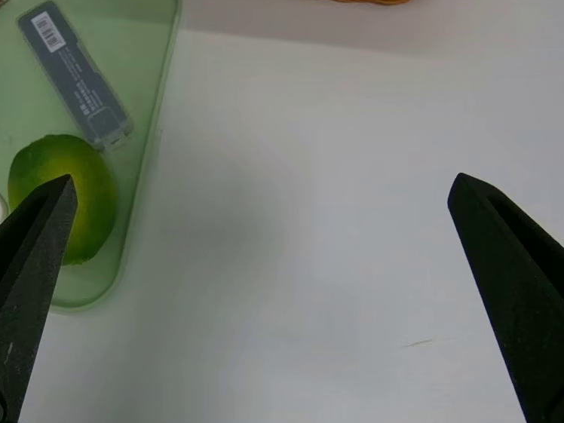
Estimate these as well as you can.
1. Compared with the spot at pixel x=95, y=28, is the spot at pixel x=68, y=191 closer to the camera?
yes
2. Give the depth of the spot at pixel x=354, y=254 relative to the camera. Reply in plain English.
Somewhere near 341 mm.
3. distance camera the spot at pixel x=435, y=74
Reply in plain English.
377 mm, roughly.
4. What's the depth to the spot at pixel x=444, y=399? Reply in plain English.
The camera is 322 mm from the spot at pixel x=444, y=399.
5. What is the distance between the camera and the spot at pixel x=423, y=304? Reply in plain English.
Depth: 336 mm.
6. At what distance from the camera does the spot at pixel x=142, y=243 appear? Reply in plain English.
332 mm or so.
